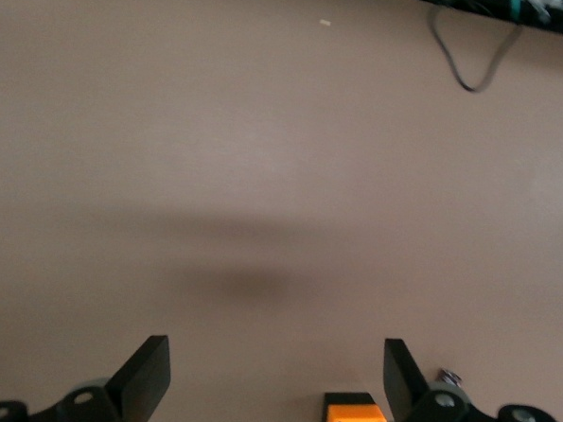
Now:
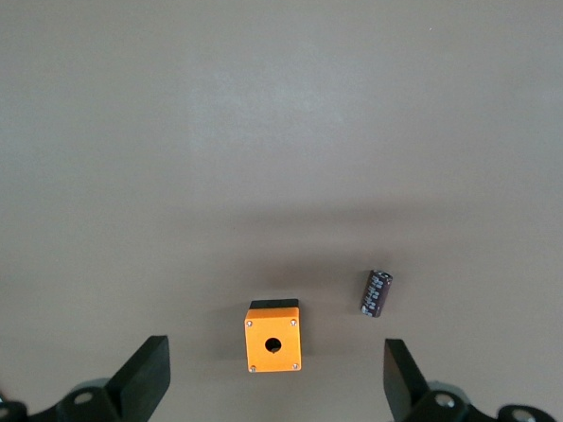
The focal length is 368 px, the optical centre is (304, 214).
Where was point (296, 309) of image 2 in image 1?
[377, 408]
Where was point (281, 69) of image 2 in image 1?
[396, 176]
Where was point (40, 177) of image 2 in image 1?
[132, 244]
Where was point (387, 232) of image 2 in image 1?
[460, 335]
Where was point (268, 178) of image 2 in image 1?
[365, 274]
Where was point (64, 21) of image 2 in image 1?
[199, 95]
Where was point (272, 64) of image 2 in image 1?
[389, 171]
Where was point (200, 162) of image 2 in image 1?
[304, 251]
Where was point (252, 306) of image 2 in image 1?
[327, 399]
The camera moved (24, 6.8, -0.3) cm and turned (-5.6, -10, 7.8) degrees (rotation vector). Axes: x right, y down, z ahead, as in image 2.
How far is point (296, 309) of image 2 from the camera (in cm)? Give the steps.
Match in image 1: (377, 408)
Lens distortion: small
Without the rotation = (377, 408) rotated by (5.6, 10, -7.8) degrees = (466, 358)
Disparity in x = 466 - 296 = 170 px
Pixels from centre = 466 - 304 = 162 px
Depth = (focal length × move right - pixels from centre × move ahead) / disparity = (368 × 24 - 162 × (-0.3)) / 170 = (8832 - (-48.6)) / 170 = 8880.6 / 170 = 52.2 cm
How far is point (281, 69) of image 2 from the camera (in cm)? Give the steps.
Match in image 1: (396, 176)
Lens distortion: small
Without the rotation = (396, 176) rotated by (5.6, 10, -7.8) degrees = (461, 118)
Disparity in x = 461 - 281 = 180 px
Pixels from centre = 461 - 304 = 157 px
Depth = (focal length × move right - pixels from centre × move ahead) / disparity = (368 × 24 - 157 × (-0.3)) / 180 = (8832 - (-47.1)) / 180 = 8879.1 / 180 = 49.3 cm
